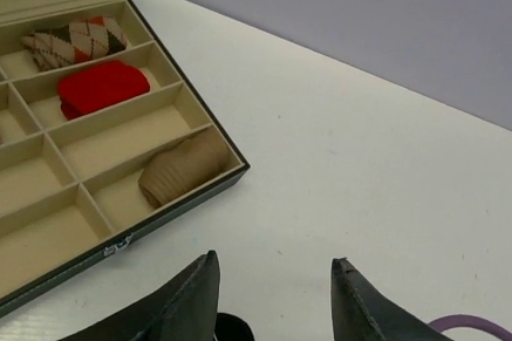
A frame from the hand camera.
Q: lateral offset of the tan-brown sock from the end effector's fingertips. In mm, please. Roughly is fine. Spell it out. one hundred thirteen millimetres left
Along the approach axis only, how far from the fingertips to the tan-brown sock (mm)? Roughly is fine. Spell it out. two hundred forty-six millimetres
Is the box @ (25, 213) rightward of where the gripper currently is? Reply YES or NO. NO
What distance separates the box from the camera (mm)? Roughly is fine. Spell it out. four hundred millimetres
